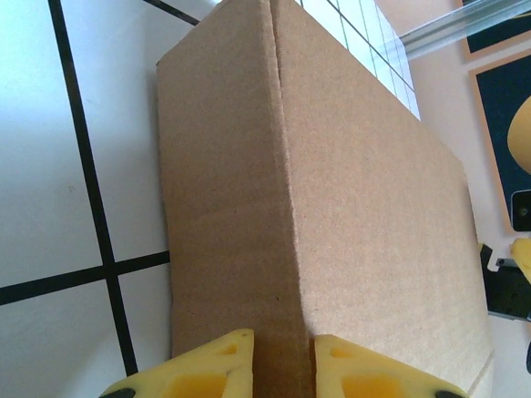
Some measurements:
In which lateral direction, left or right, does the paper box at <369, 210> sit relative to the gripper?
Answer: right
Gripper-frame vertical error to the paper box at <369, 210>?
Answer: up 0.017 m
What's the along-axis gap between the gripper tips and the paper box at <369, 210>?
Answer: around 0.050 m
